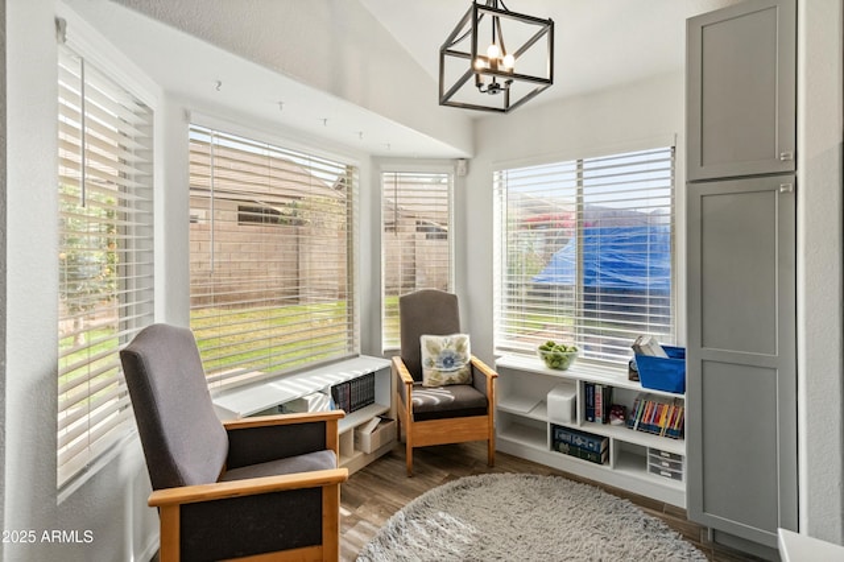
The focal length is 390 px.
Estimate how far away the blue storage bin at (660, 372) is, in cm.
232.4
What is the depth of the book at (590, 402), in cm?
269.5
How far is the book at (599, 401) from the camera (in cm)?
265.4
